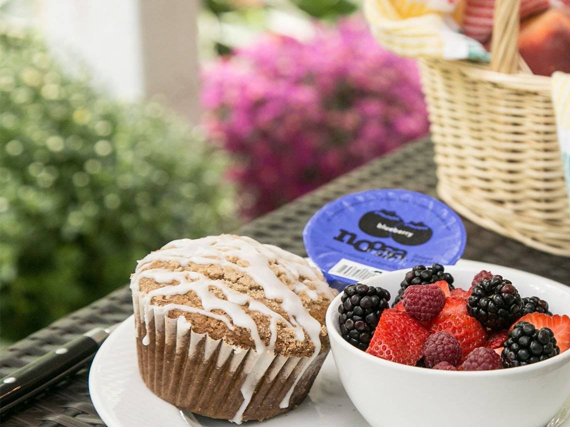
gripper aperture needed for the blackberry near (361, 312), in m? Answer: 0.018 meters
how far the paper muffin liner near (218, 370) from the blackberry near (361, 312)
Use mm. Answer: 72 millimeters
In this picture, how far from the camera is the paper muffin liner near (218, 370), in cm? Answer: 62.7 centimeters
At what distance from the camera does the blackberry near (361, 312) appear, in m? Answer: 0.614 meters
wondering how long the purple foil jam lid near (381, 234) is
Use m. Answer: 0.087 meters
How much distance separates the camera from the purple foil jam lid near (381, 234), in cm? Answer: 76.1 centimeters
